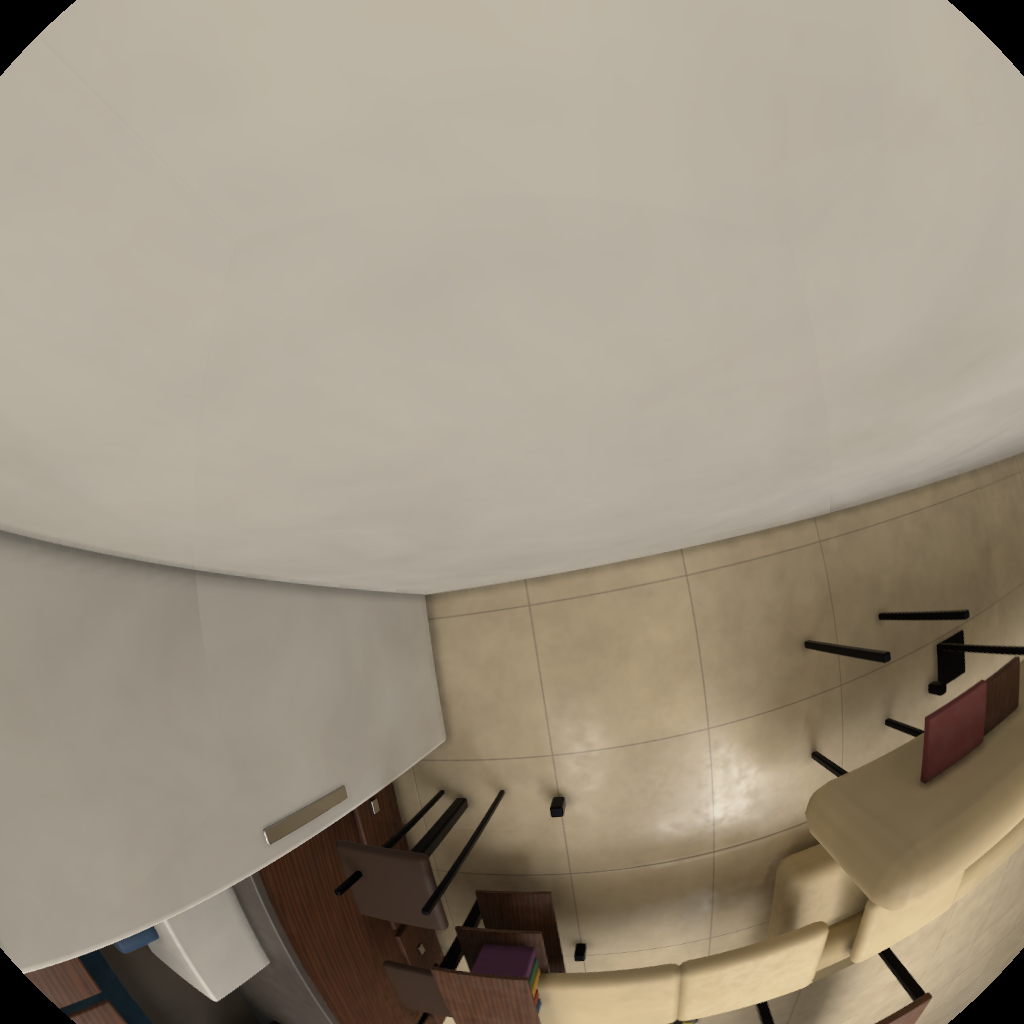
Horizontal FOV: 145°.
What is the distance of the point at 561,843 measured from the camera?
124.1cm

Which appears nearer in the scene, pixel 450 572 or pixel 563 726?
pixel 450 572

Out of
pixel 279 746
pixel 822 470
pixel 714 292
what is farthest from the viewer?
pixel 279 746

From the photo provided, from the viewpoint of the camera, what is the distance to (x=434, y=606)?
1572 mm

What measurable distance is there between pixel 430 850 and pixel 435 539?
3.721 ft

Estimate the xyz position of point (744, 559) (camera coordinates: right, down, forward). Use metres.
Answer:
(0.875, 0.179, 1.347)

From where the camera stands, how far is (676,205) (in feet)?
0.37

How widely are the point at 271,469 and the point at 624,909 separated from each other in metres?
2.04

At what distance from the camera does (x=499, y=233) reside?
0.12 metres

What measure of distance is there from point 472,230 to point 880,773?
159.4 centimetres

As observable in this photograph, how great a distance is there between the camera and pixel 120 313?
9.7 centimetres

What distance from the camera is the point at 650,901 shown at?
3.543 feet

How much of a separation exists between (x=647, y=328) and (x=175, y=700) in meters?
0.79

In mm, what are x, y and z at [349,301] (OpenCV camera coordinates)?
(-67, -86, 142)

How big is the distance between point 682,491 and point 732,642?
106.9cm

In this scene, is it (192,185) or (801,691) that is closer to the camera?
(192,185)

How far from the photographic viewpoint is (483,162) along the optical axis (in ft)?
0.30

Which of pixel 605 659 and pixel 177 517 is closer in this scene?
pixel 177 517

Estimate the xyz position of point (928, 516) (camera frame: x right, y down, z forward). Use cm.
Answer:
(190.3, 2.1, 114.9)

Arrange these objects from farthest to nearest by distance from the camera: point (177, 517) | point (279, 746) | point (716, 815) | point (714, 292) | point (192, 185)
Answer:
point (716, 815) → point (279, 746) → point (177, 517) → point (714, 292) → point (192, 185)

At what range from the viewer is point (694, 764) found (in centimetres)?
121.6

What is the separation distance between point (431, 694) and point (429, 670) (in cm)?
9.4

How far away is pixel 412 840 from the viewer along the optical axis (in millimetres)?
1357
